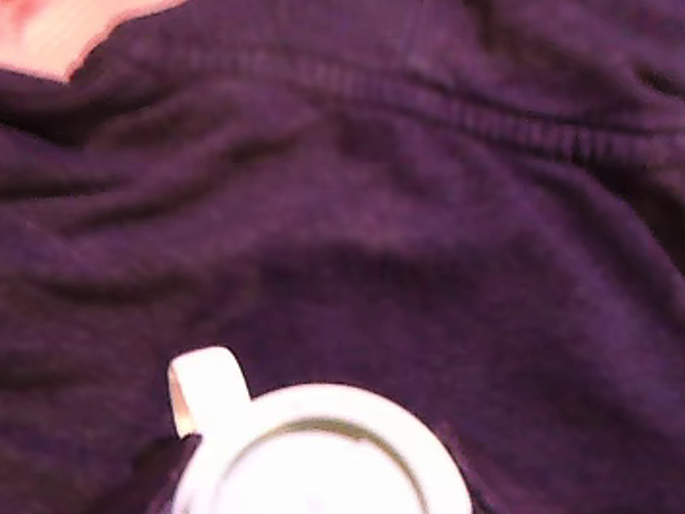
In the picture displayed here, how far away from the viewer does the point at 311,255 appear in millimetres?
276

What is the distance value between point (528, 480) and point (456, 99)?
12.6cm

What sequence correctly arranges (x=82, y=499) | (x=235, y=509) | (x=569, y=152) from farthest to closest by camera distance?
(x=569, y=152) → (x=82, y=499) → (x=235, y=509)

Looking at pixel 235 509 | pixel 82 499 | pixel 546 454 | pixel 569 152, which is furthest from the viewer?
pixel 569 152

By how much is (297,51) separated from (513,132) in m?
0.078

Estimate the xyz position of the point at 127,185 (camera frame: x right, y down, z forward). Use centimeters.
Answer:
(-7.2, -2.4, 28.8)

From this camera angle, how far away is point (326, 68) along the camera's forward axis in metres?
0.298

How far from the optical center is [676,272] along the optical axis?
291mm

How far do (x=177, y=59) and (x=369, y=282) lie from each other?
0.101 m

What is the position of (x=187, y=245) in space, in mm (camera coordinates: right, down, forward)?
(-49, -4, 271)

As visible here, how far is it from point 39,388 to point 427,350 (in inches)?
4.79

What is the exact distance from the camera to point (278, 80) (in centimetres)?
29.3

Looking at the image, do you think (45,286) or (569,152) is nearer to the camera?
(45,286)

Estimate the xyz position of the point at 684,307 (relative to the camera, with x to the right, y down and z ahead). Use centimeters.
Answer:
(10.8, 1.6, 28.8)

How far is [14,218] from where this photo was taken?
0.275m

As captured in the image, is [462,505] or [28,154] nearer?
[462,505]

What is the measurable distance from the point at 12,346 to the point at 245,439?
0.594 ft

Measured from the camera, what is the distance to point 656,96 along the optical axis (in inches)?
11.46

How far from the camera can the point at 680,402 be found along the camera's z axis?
279 millimetres

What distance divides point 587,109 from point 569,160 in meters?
0.017

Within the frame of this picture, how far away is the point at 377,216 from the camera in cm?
28.3

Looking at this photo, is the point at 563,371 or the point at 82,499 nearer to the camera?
the point at 82,499

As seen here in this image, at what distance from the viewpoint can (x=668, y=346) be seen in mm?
286
